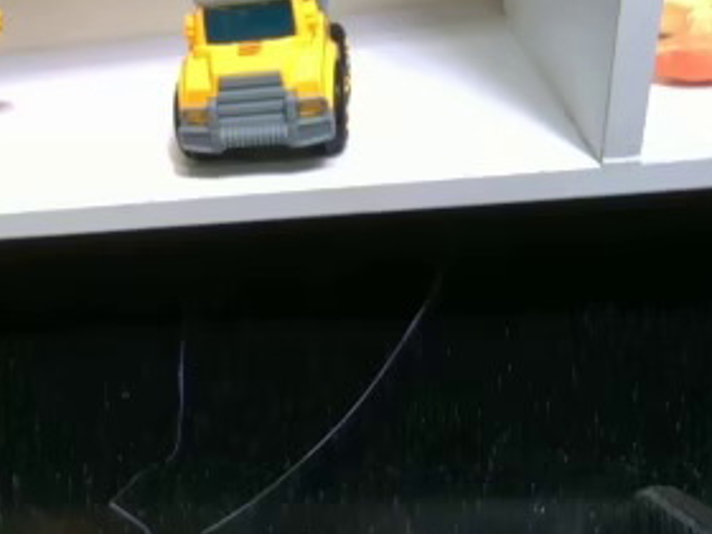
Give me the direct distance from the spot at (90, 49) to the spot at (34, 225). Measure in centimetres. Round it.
19 centimetres
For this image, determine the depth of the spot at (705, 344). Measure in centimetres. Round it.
36 centimetres
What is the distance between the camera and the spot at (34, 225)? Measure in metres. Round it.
0.30 metres
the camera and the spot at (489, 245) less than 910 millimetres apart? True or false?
True
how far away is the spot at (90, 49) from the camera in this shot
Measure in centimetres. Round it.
45 centimetres
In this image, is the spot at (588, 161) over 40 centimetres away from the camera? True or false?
False
